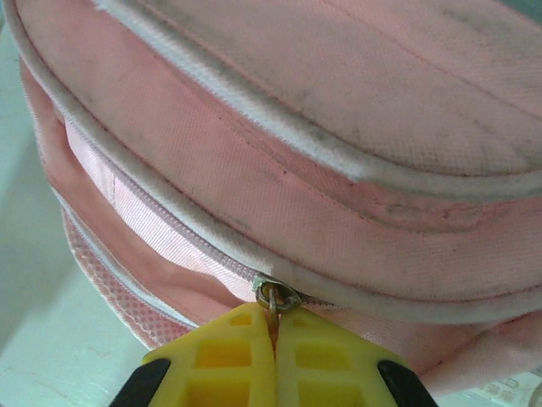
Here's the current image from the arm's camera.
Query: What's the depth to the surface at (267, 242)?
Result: Approx. 0.083m
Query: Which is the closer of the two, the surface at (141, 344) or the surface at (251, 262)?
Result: The surface at (251, 262)
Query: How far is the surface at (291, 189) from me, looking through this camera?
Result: Approx. 0.088m
